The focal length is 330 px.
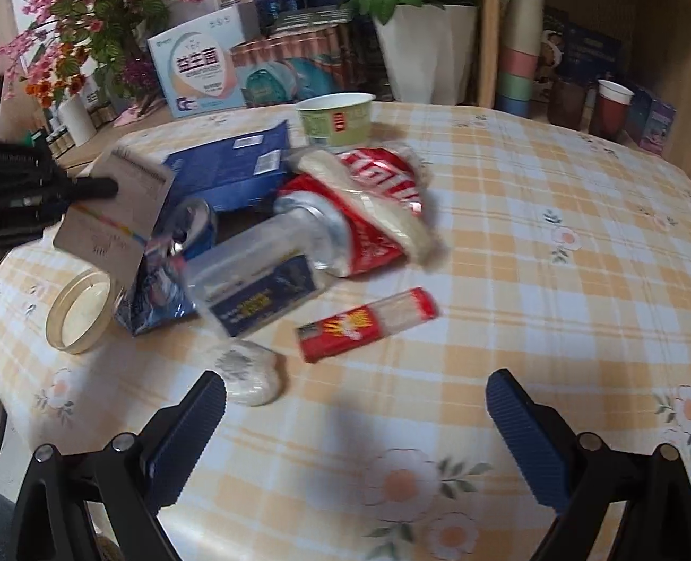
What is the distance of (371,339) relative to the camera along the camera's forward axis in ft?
0.617

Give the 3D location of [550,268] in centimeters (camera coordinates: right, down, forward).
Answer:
(15.3, -1.0, 21.1)

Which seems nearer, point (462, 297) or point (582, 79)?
point (462, 297)

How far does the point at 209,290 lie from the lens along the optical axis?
0.172m

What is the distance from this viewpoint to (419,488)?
0.437 feet

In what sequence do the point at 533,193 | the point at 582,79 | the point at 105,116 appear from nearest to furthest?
the point at 533,193 → the point at 582,79 → the point at 105,116

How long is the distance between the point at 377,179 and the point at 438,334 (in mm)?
116

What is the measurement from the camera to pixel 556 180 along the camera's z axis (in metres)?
0.286

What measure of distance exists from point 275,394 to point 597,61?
2.802 feet

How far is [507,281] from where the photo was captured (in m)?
0.208

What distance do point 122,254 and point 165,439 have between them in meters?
0.175

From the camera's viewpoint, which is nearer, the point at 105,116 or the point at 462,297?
the point at 462,297

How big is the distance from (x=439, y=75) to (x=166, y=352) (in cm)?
51.5

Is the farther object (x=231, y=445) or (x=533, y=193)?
(x=533, y=193)

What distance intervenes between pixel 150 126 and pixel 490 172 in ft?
2.736

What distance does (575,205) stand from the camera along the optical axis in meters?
0.257

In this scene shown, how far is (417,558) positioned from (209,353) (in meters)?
0.161

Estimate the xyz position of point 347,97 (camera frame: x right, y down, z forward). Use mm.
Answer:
(1, -214, 339)

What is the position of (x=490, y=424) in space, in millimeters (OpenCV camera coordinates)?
(76, 76, 149)

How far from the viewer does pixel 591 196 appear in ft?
0.872

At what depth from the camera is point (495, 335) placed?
0.602ft

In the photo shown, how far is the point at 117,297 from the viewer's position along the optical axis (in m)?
0.228

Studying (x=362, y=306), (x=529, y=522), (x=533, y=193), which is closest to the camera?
(x=529, y=522)
